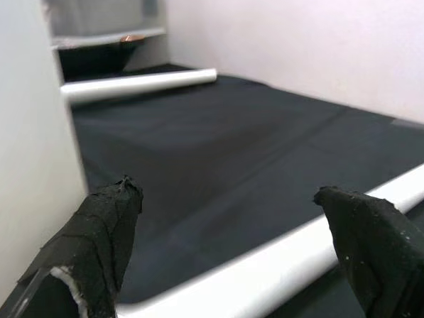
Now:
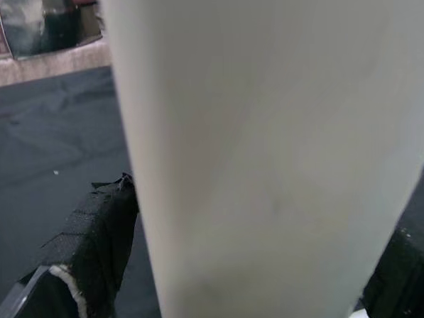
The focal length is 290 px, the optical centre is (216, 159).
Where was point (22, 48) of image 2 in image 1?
out of view
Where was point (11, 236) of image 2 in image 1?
out of view
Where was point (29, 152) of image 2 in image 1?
out of view
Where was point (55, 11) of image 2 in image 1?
out of view
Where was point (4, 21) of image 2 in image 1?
out of view
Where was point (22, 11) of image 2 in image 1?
out of view
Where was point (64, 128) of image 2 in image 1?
out of view
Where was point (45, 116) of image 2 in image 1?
out of view
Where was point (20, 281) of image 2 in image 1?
on the gripper
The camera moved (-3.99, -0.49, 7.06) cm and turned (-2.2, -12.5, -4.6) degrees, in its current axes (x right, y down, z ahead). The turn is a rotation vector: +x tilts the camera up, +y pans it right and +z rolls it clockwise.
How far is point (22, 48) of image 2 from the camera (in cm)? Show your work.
Match in image 1: out of view, so can't triangulate
Depth: about 69.8 cm
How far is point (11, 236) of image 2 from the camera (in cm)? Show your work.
Match in image 1: out of view, so can't triangulate
Depth: about 20.5 cm
